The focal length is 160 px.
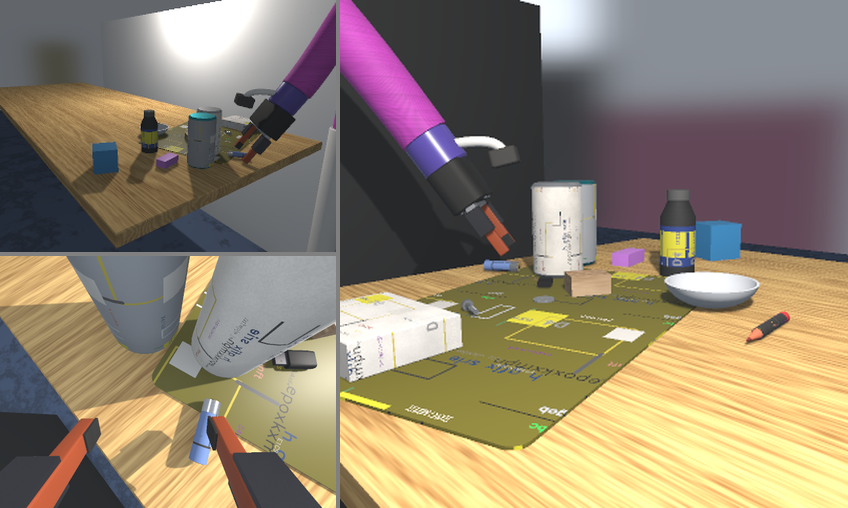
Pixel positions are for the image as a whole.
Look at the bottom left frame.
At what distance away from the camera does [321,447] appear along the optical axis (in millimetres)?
136

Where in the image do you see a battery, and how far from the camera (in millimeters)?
(201, 435), 123 millimeters

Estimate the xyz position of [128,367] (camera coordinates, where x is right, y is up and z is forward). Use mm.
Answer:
(-38, 14, 151)

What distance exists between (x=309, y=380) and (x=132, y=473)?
0.181 meters

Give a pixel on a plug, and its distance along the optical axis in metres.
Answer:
(296, 360), 0.145 metres

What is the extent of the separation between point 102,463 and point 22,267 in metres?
0.779

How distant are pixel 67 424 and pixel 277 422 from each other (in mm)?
892

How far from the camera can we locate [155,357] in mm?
154

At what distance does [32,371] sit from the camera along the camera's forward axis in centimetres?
84.0

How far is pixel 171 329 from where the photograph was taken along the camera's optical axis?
0.413 ft

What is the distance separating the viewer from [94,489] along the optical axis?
0.628 metres

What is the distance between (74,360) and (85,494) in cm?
63.0

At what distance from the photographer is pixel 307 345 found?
158 mm

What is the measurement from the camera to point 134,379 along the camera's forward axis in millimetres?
148

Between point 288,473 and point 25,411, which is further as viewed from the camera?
point 25,411

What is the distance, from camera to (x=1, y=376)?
82.8 centimetres

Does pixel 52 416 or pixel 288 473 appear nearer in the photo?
pixel 288 473

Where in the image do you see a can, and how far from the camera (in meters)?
(136, 296), 0.079 meters

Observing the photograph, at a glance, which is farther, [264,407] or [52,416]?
[52,416]

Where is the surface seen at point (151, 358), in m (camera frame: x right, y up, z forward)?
(-0.016, 0.023, 0.153)
